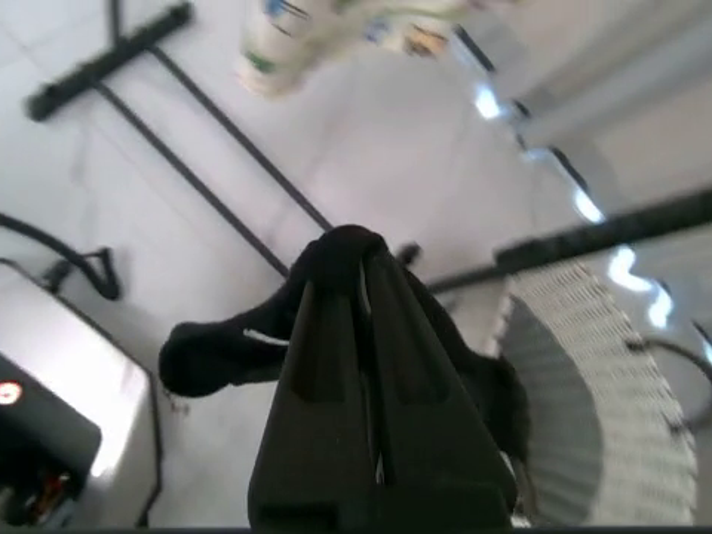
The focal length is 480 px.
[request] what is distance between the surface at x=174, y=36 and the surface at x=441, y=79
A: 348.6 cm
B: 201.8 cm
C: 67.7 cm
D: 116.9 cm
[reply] C
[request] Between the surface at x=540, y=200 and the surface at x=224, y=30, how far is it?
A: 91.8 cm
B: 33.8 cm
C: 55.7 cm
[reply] A
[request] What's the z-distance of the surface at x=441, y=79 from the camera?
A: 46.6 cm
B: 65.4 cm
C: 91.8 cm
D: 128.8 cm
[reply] D
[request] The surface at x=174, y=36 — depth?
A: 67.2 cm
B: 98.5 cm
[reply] B
